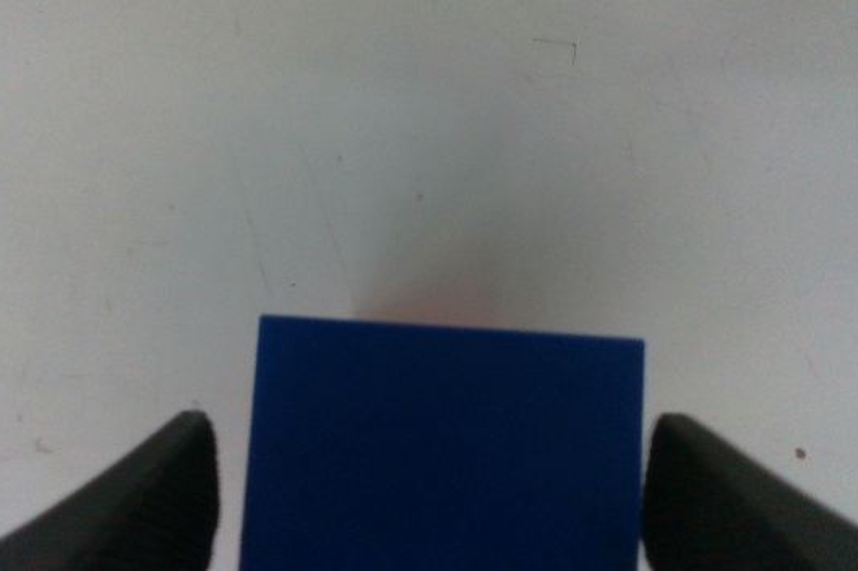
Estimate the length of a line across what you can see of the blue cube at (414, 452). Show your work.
True span ~ 6.0 cm
Edge pixels: (250, 443), (640, 466)
Apparent span = sqrt((640 - 250)**2 + (466 - 443)**2) = 391 px
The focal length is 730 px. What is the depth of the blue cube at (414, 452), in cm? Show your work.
Distance = focal length * true span / apparent span = 730 * 6.0 / 391 = 11.2 cm
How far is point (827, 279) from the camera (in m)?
0.245
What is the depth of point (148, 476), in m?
0.095
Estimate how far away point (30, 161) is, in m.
0.239
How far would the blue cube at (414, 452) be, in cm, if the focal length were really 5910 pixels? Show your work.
Distance = focal length * true span / apparent span = 5910 * 6.0 / 391 = 90.7 cm
